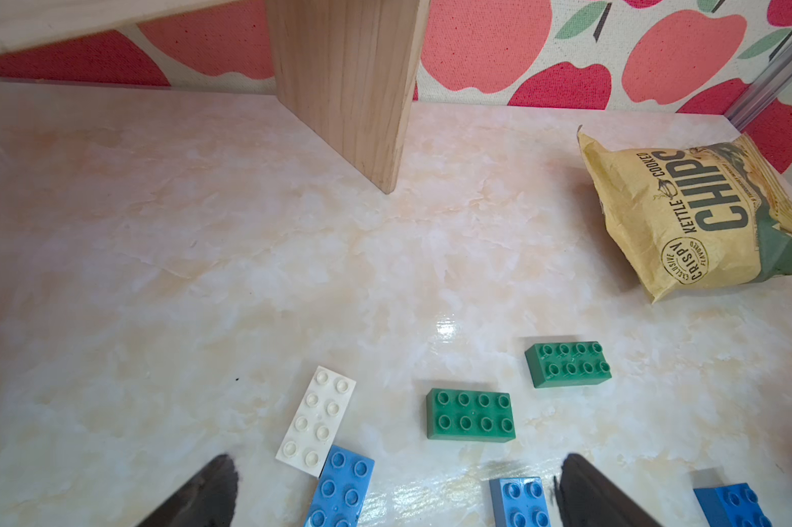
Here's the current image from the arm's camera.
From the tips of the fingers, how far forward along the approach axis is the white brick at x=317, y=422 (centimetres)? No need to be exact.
~11 cm
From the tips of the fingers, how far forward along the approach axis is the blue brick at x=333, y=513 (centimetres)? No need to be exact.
~6 cm
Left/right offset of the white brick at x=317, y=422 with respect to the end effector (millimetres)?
Left 58 mm
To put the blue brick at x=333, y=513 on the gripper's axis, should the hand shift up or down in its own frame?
Down
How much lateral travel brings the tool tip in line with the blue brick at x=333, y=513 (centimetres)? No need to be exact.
Left 4 cm
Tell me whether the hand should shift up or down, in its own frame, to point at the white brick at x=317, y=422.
Down
